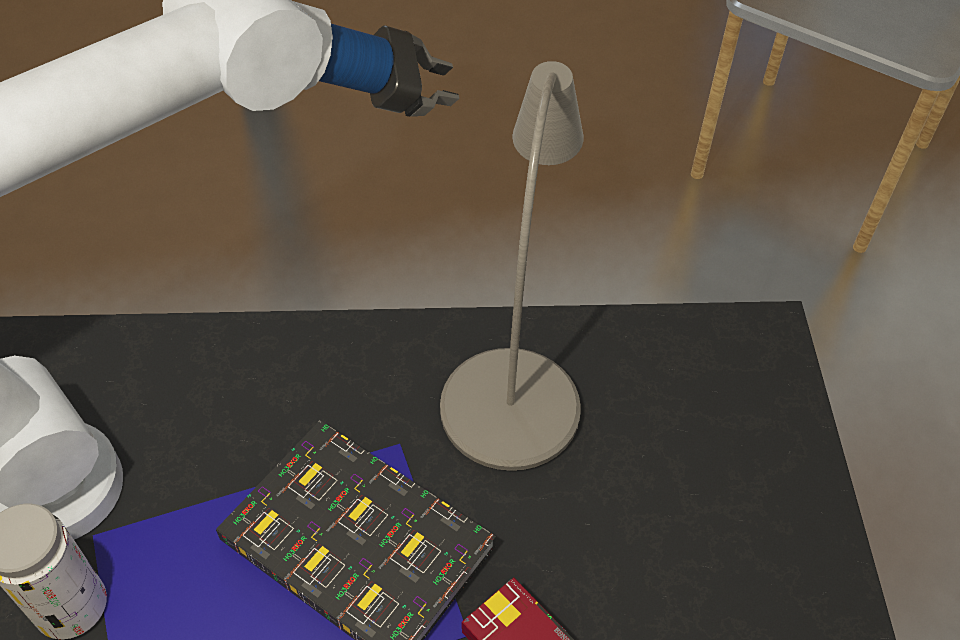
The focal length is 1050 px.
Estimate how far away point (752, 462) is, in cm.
111.7
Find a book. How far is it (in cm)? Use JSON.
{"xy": [357, 539], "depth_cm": 103.1}
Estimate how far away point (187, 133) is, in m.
2.386
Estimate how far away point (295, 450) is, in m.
1.091
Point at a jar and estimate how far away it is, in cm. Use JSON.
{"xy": [48, 573], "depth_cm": 89.2}
